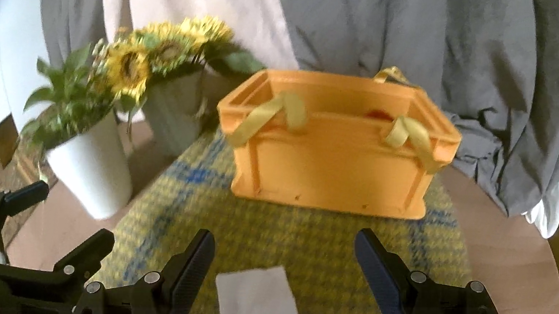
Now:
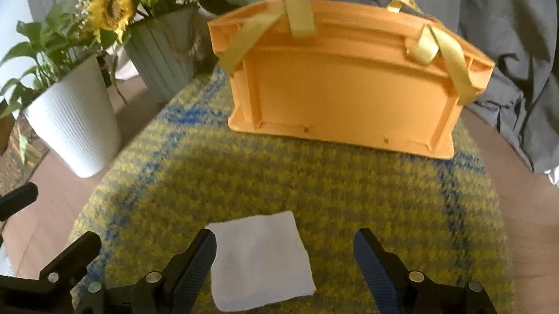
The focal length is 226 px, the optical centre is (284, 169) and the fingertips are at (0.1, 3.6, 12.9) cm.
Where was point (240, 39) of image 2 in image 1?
[245, 125]
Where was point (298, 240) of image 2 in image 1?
[287, 289]
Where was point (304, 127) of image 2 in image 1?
[295, 195]
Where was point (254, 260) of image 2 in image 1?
[253, 303]
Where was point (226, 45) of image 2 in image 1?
[233, 127]
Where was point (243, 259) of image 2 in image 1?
[244, 302]
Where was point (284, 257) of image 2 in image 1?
[276, 301]
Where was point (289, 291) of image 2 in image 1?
out of view
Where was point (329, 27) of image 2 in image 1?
[318, 120]
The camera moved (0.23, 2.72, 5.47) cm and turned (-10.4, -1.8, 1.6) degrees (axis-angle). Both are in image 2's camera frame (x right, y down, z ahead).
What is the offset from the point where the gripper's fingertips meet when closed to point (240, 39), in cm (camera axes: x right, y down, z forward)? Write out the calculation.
Match in image 1: (245, 125)
Lens distortion: too large to triangulate
Estimated depth ≈ 17.3 cm
Right of the camera ≈ -3.8 cm
Down from the camera ≈ -11.5 cm
Offset = (right, down, depth) − fingertips = (-3.8, -11.5, 17.3) − (0.1, 3.6, 12.9) = (-3.9, -15.1, 4.4) cm
Between the fingers? no
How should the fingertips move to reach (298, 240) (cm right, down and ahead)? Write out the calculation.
Match in image 1: (287, 289)
Lens distortion: too large to triangulate
Estimated depth ≈ 17.3 cm
Right of the camera ≈ 1.1 cm
Down from the camera ≈ 5.6 cm
Offset = (right, down, depth) − fingertips = (1.1, 5.6, 17.3) − (0.1, 3.6, 12.9) = (1.0, 2.0, 4.4) cm
Between the fingers? no
